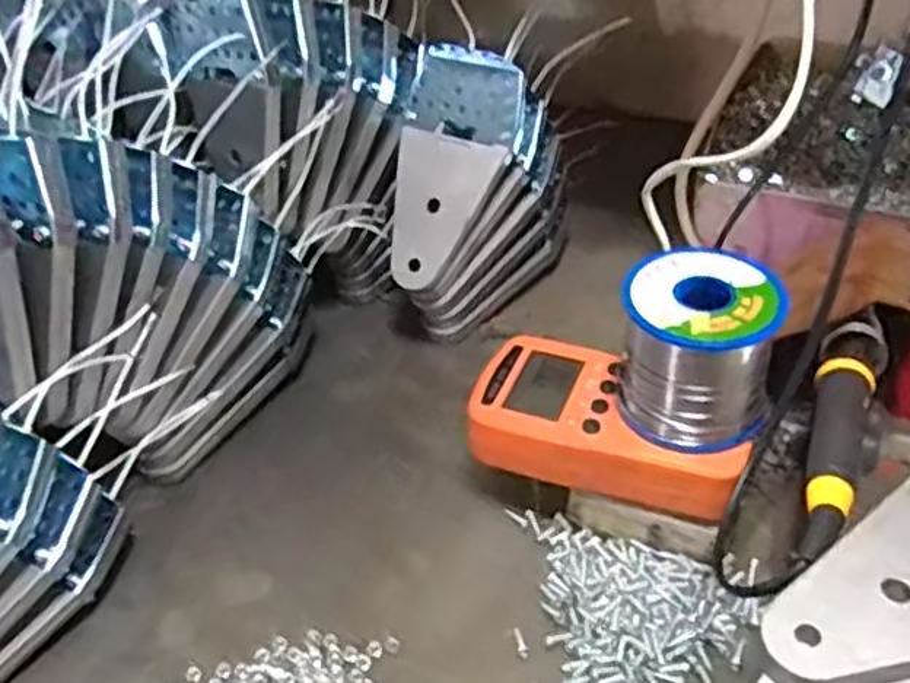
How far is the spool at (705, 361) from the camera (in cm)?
39.1
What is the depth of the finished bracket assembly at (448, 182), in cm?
52.0
